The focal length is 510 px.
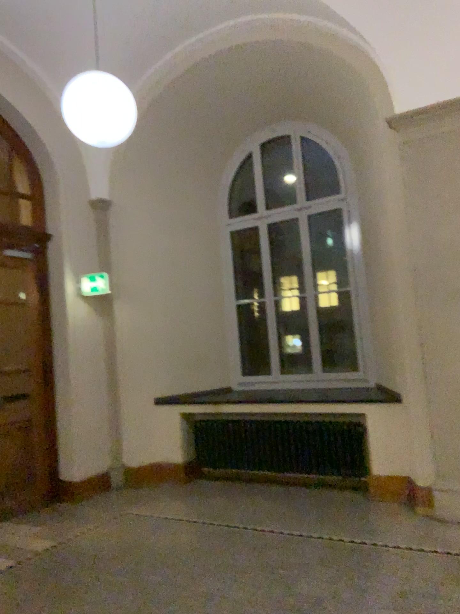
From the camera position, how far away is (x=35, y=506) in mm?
4891

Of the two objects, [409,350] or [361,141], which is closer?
[409,350]

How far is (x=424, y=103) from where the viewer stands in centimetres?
416

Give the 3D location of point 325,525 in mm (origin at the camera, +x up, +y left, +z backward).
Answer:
(-1732, -747, -3959)

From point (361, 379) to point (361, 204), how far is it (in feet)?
5.46

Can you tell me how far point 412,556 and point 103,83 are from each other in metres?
3.73

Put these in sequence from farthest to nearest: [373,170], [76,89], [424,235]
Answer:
[373,170] → [424,235] → [76,89]

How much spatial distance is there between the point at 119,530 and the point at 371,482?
2265mm

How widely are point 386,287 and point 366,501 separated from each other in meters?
1.86

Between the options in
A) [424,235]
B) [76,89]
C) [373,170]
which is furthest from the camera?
[373,170]

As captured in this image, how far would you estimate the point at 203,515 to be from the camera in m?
4.34

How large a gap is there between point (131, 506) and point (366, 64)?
4.42 metres

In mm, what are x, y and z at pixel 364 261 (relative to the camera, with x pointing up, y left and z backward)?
(372, -1295, -4918)

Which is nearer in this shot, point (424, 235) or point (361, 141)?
point (424, 235)

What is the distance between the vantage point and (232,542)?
12.4 ft

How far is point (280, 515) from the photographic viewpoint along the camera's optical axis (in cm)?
422

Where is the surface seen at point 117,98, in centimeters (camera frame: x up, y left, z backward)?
(137, 76, -350)

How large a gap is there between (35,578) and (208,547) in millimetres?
1183

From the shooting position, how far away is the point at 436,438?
12.7ft

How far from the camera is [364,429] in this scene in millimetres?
4820

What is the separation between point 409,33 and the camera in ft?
13.5

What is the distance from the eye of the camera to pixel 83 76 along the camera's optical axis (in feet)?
11.3
